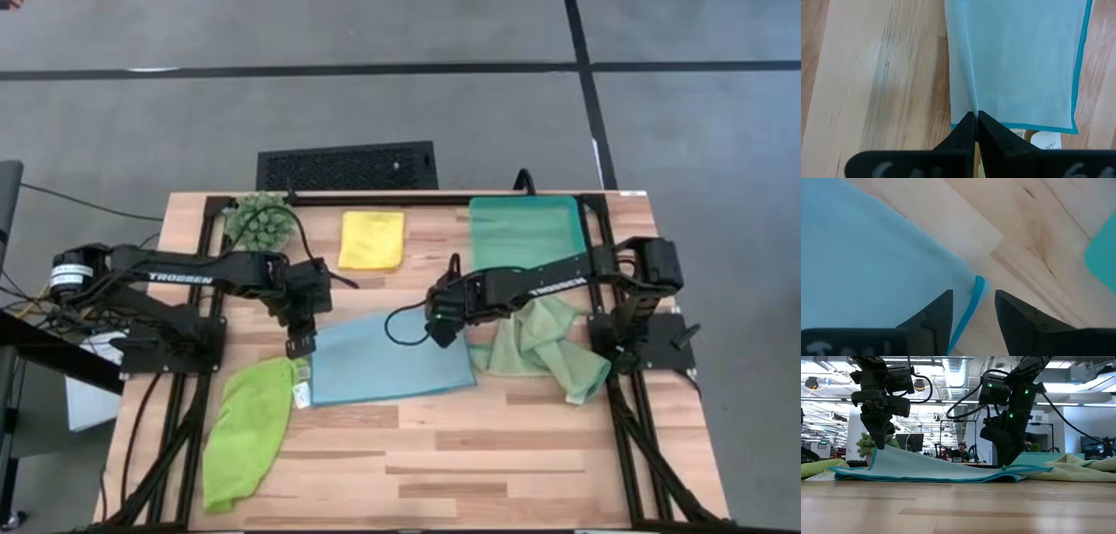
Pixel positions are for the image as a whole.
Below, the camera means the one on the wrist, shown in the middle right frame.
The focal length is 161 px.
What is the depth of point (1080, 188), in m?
0.144
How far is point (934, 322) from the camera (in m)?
0.063
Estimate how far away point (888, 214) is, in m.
0.127
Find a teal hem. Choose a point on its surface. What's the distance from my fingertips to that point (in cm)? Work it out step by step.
Where the fingertips would meet: at (974, 295), depth: about 10.9 cm
Teal hem: at (978, 288), depth: about 12.9 cm
Ahead = object depth - fingertip depth = 12.9 - 10.9 = 2.0 cm
Right of the fingertips: about 0.6 cm
Down from the fingertips: about -0.3 cm
Straight-line distance = sqrt(ahead^2 + right^2 + down^2) = sqrt(2.0^2 + 0.6^2 + (-0.3)^2) = 2.1 cm
